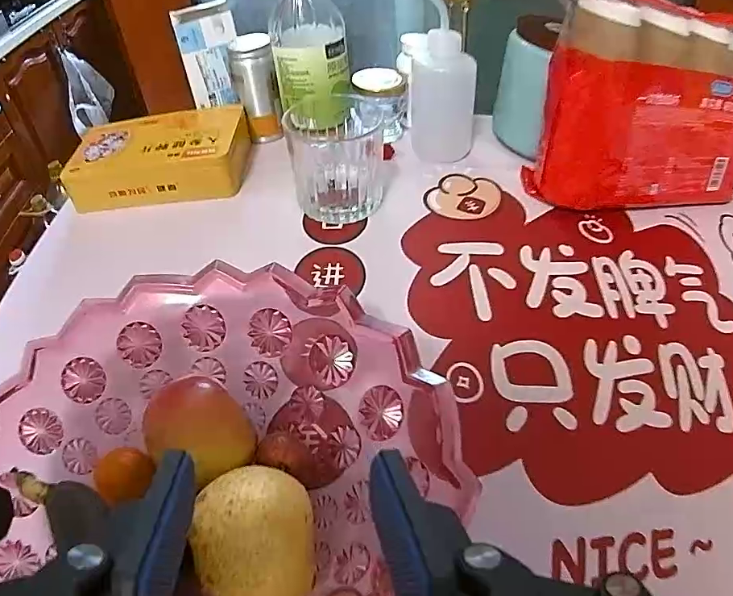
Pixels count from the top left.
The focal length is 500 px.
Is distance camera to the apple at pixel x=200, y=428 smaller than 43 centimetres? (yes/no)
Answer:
Yes
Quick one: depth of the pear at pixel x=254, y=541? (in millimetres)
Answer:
I'd say 187 millimetres.
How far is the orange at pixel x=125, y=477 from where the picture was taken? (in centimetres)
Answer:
The orange at pixel x=125, y=477 sits about 23.3 centimetres away.
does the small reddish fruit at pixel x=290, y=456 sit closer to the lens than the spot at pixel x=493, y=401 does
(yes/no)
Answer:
Yes
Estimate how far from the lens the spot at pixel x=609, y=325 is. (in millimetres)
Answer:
349 millimetres from the camera.
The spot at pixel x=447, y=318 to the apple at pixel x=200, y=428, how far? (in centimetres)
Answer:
They're about 19.4 centimetres apart.
